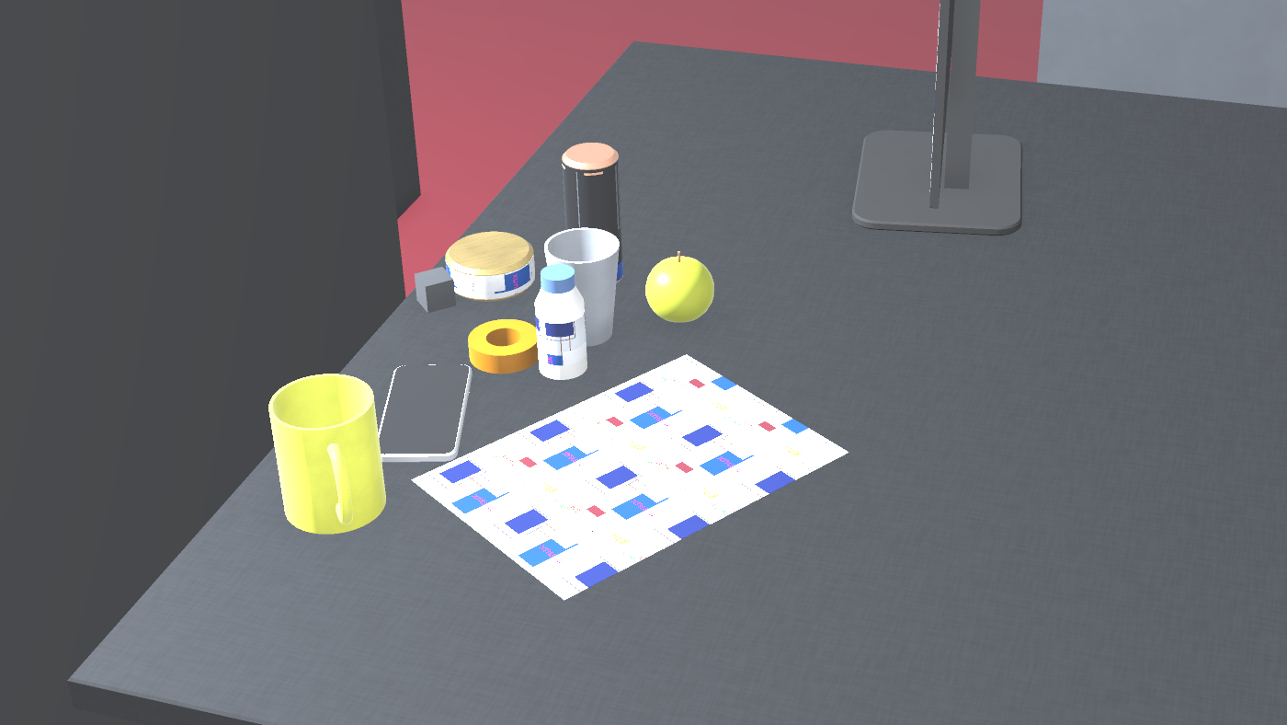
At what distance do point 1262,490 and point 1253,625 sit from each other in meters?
0.174

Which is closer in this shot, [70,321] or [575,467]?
[575,467]

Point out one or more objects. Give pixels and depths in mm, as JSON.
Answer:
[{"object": "cup", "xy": [589, 274], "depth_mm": 1727}]

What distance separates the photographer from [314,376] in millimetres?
1557

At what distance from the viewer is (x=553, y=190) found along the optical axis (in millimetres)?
2049

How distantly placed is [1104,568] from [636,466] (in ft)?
1.270

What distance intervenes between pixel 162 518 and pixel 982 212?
3.187 ft

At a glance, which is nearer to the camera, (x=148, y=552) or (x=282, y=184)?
(x=148, y=552)

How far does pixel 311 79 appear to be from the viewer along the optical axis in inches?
93.44

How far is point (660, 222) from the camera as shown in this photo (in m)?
1.981

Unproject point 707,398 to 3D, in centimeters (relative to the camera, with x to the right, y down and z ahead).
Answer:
(5.6, 3.2, 169.3)

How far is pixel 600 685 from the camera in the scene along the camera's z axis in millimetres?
1377

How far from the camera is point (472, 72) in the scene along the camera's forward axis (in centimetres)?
412.8

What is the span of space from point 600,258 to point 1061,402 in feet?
1.380

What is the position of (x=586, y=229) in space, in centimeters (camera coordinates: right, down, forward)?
(-5.2, -12.1, 177.4)

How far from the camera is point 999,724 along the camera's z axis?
52.38 inches

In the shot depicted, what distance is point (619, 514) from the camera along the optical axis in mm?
1551

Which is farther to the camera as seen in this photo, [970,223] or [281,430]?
[970,223]
